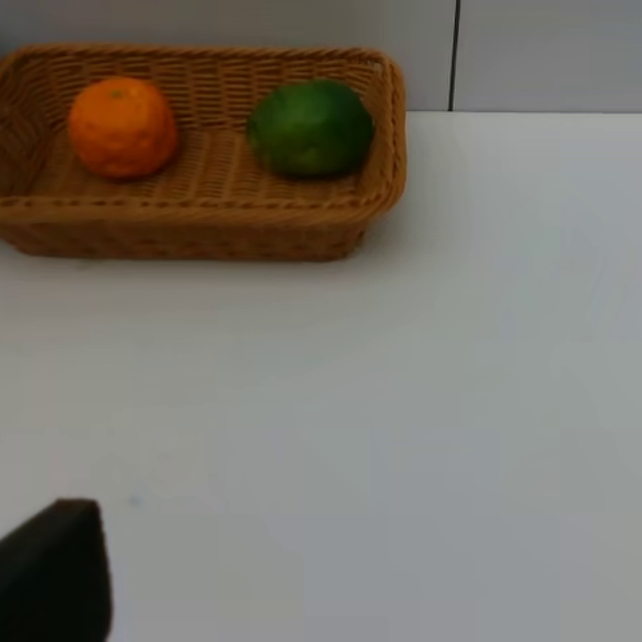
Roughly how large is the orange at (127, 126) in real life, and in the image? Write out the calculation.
Real span ~ 7.1 cm
Edges: (72, 145), (171, 112)
Span in pixels = sqrt((171 - 72)**2 + (145 - 112)**2) = 104 px
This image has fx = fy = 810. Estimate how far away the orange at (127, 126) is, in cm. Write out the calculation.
Depth = focal length * real span / span in pixels = 810 * 7.1 / 104 = 55.3 cm
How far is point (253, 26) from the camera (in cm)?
62.2
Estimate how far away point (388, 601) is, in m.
0.39
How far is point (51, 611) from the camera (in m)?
0.10
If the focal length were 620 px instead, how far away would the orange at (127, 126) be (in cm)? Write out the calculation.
Depth = focal length * real span / span in pixels = 620 * 7.1 / 104 = 42.3 cm
